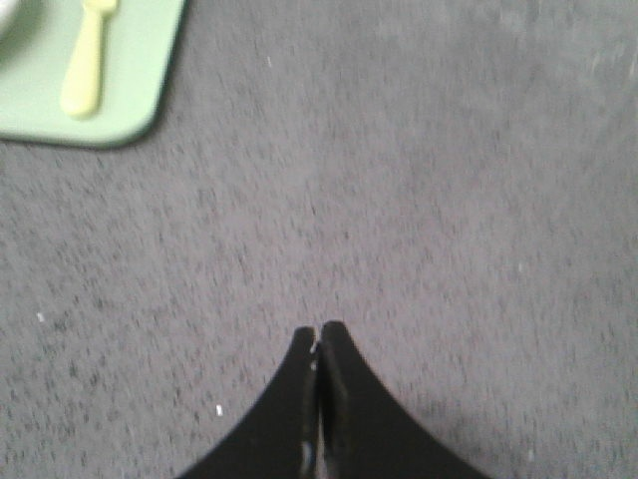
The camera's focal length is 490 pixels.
Input: Could you estimate how far point (202, 463) is from the camera?
Output: Close to 6.5 centimetres.
Input: Could you estimate how far point (472, 203) is from the camera?
Output: Close to 33.7 centimetres.
Input: Could you estimate how far the fork @ (85, 65) is from the camera?
Output: Close to 35.7 centimetres.
Input: Could you estimate how far point (626, 222) is from the camera?
Output: Close to 34.6 centimetres.
Input: Could you estimate how far point (243, 378) is from the camera?
Output: Close to 25.2 centimetres.
Input: Could you estimate how far point (415, 335) is from the camera?
Output: Close to 27.7 centimetres.
